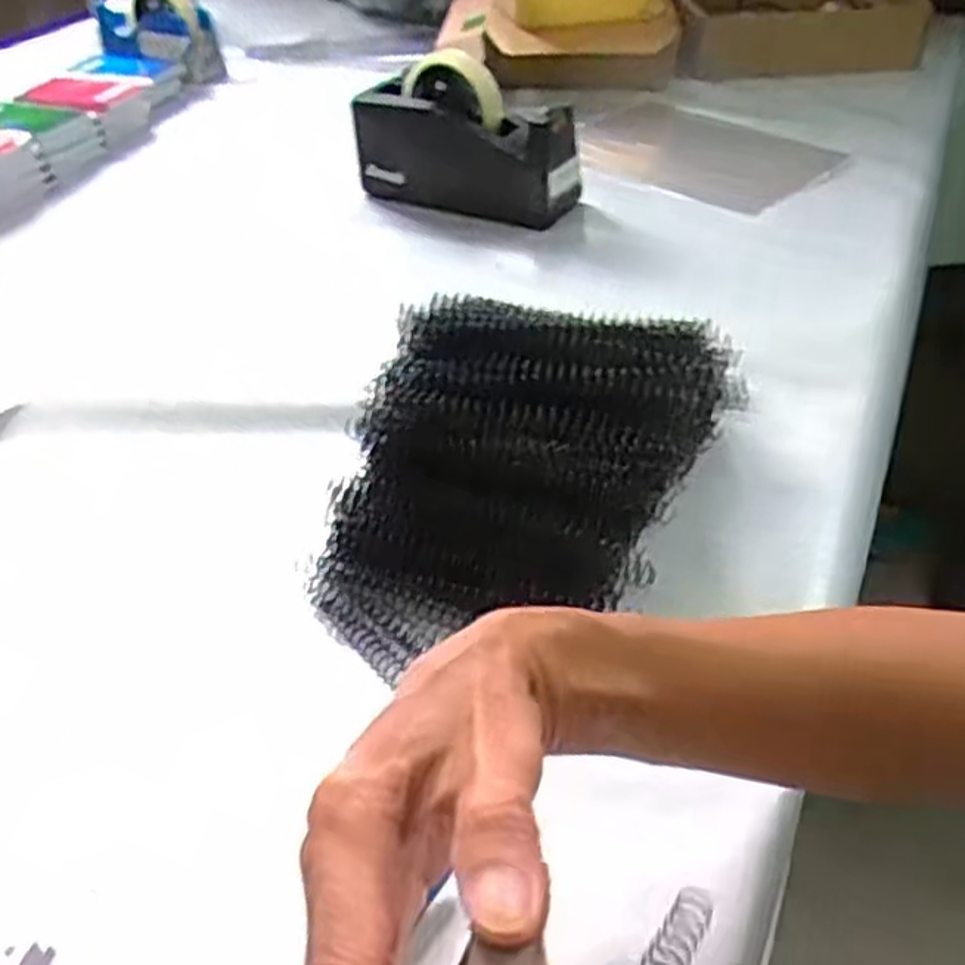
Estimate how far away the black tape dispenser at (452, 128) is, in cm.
83.7
